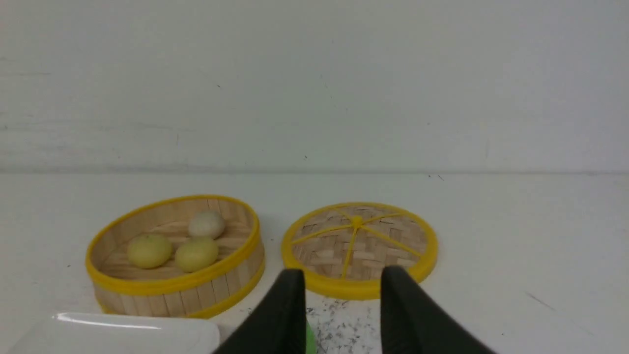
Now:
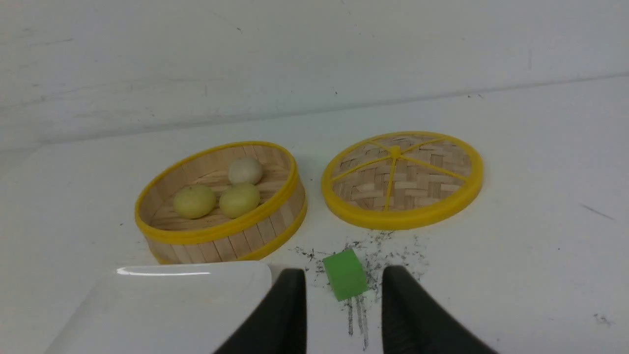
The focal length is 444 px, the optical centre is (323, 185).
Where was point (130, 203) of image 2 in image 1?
[81, 245]
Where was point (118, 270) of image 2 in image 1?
[58, 315]
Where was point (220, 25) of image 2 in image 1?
[201, 80]
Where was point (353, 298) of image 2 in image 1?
out of view
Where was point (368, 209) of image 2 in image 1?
[325, 276]
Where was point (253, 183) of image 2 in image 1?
[213, 237]
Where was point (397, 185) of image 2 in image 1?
[355, 254]
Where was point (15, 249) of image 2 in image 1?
out of view
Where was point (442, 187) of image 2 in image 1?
[398, 261]
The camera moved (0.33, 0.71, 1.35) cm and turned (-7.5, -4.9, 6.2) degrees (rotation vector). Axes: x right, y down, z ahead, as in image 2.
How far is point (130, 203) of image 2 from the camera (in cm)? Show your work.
Match in image 1: (81, 245)
Lens distortion: small
Corrected for the turn = (81, 245) rotated by (7.5, 4.9, -6.2) degrees = (135, 208)
Parallax in x = 135 - 130 = 5 px, too small to triangulate
Depth by eye ≈ 73.1 cm
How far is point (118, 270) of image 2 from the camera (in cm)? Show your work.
Match in image 1: (58, 315)
Lens distortion: small
Corrected for the turn = (58, 315) rotated by (7.5, 4.9, -6.2) degrees = (126, 273)
Parallax in x = 126 - 118 = 8 px, too small to triangulate
Depth by eye ≈ 55.3 cm
